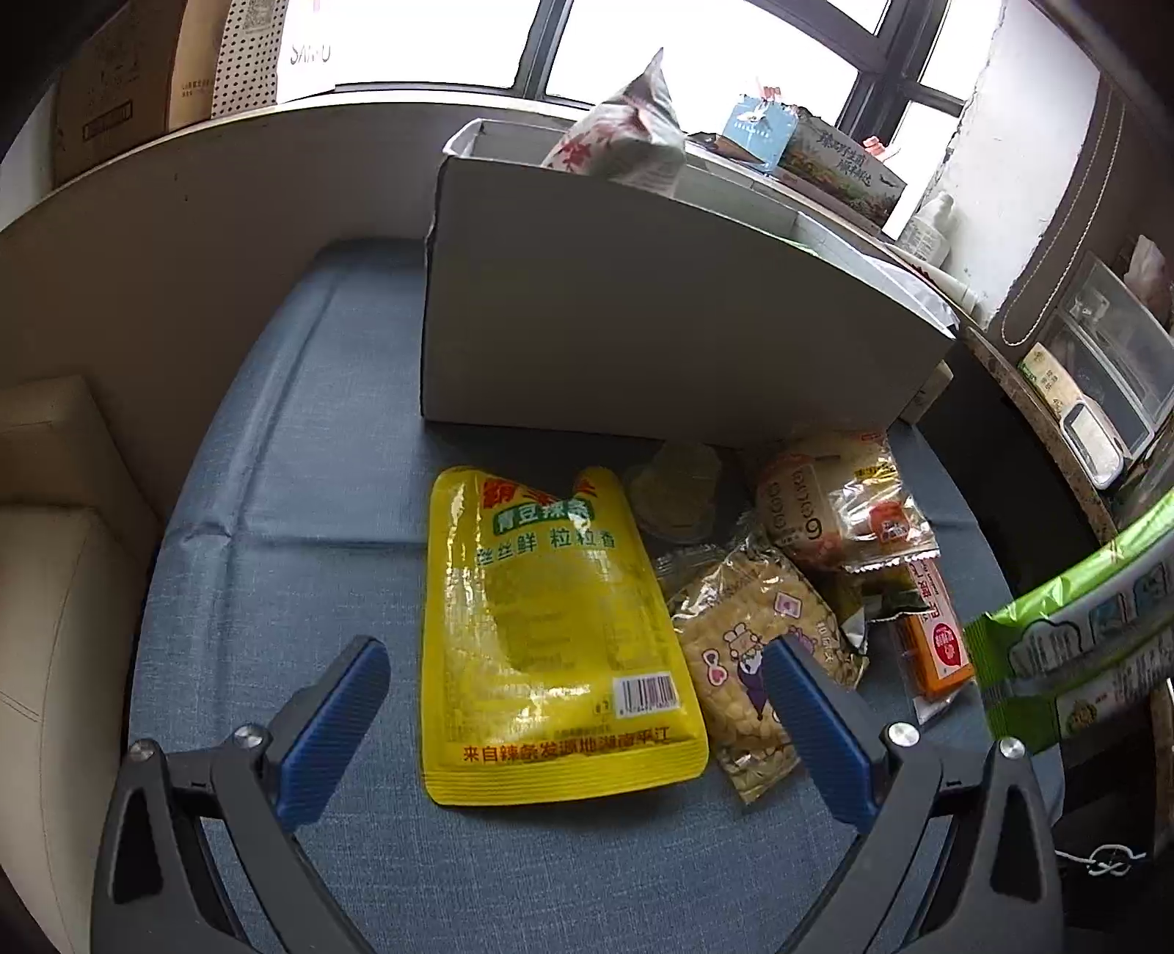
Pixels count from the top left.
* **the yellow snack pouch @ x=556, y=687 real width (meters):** 0.082
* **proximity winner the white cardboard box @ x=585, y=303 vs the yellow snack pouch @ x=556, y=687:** yellow snack pouch
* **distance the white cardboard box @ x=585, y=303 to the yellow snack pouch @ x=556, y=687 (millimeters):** 135
